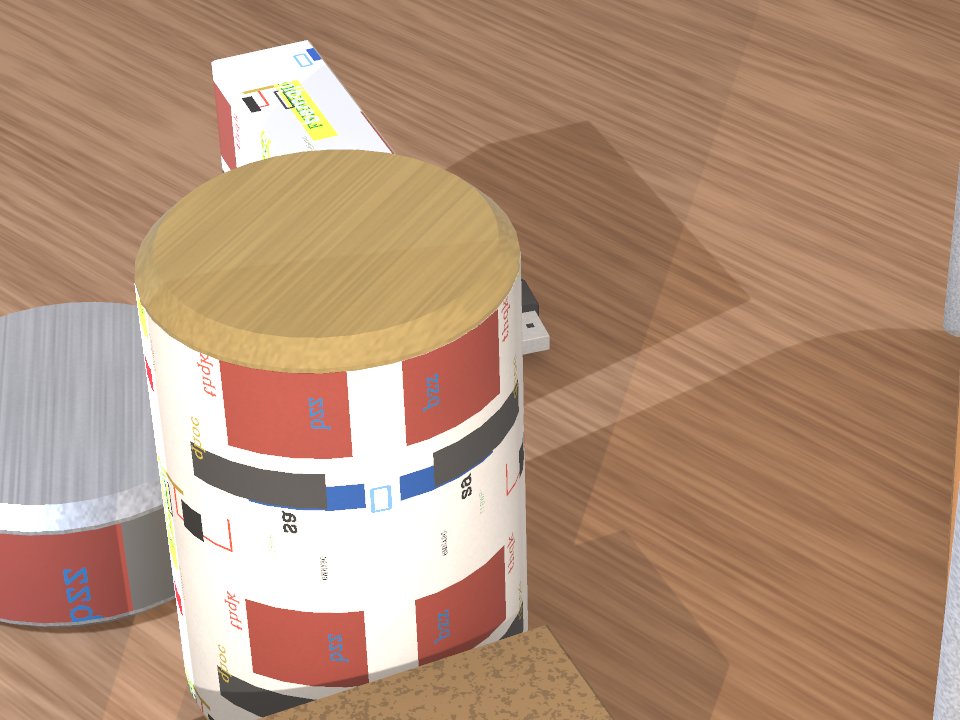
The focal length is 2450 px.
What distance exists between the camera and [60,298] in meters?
0.651

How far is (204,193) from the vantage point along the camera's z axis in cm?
48.3

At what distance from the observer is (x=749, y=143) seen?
27.80 inches

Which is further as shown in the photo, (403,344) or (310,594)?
(310,594)

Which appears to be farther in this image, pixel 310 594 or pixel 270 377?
pixel 310 594

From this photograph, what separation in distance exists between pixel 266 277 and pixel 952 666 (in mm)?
183

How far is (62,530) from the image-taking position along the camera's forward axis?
0.523m

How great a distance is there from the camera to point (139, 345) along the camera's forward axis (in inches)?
22.49

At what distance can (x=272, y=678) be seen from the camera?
489mm

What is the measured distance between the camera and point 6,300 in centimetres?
65.1

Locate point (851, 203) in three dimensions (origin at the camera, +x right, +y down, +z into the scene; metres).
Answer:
(0.103, -0.043, 0.679)

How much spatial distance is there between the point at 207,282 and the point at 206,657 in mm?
87

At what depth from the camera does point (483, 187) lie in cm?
69.0

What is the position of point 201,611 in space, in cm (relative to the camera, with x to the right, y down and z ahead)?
(-5.6, 5.1, 49.2)

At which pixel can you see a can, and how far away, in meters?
[335,423], 0.448 meters

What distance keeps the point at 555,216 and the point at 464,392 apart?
0.226 m

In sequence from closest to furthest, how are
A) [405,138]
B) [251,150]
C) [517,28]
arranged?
[251,150] < [405,138] < [517,28]

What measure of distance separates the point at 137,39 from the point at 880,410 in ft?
0.941
